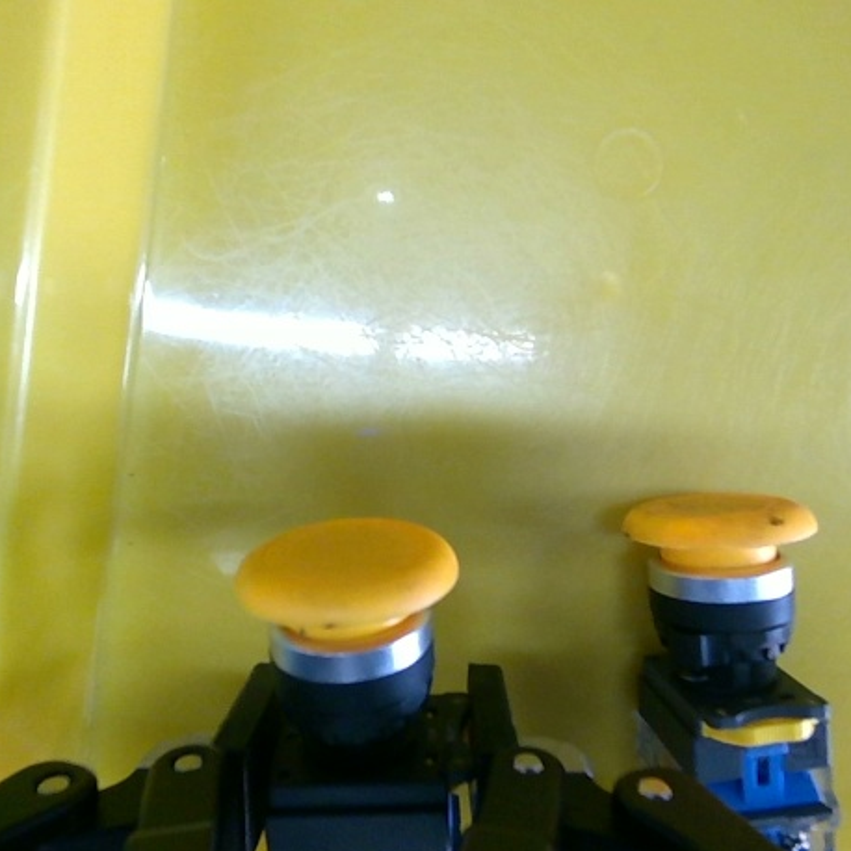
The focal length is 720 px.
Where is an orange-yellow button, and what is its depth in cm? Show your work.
Position in the image: (342, 578)
Opposite edges: (236, 578), (456, 578)
Apparent span = 456 - 236 = 220 px
True span ≈ 3.9 cm
Distance = focal length · true span / apparent span = 720 · 3.9 / 220 = 12.8 cm
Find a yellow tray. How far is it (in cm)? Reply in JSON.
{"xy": [491, 272], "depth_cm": 16.7}
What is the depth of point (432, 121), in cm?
16.3
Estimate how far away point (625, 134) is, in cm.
16.6
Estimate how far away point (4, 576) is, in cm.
14.2
